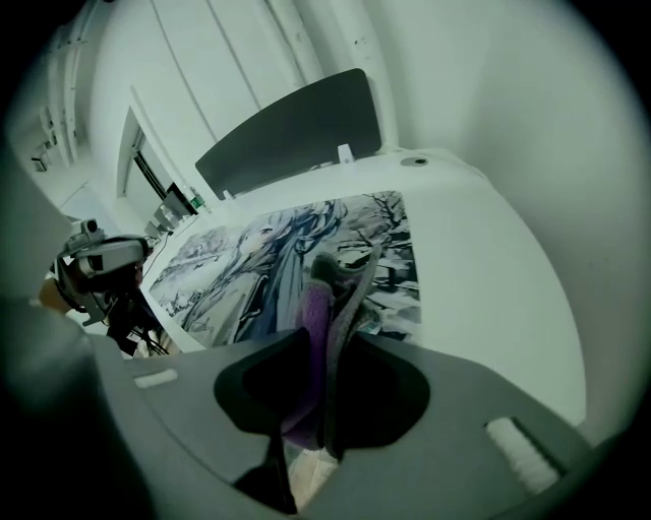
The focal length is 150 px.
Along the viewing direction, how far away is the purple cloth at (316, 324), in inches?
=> 4 in, roughly.
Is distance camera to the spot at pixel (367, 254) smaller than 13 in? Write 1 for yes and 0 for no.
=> 1
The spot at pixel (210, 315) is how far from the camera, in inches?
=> Close to 8 in.
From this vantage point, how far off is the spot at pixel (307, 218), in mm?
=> Approximately 273 mm.
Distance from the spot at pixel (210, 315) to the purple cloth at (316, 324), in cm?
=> 20 cm
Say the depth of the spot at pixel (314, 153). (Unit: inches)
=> 18 in, roughly.
